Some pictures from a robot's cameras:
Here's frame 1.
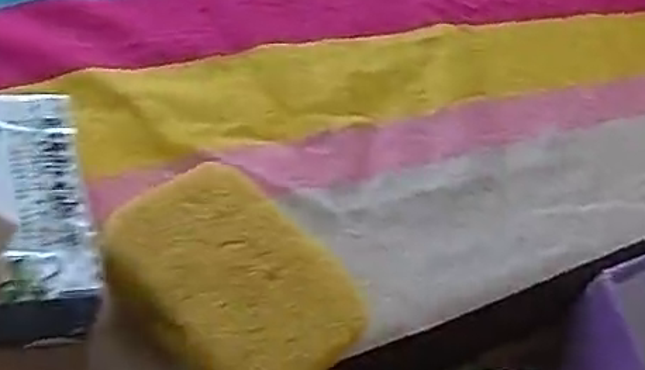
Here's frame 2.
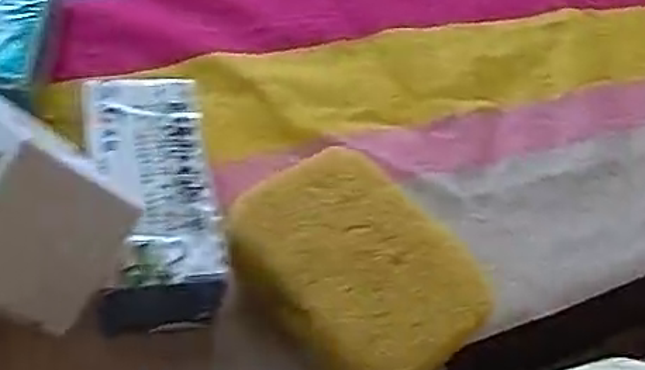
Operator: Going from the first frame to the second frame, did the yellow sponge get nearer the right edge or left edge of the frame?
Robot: right edge
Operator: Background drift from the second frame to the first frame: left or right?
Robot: left
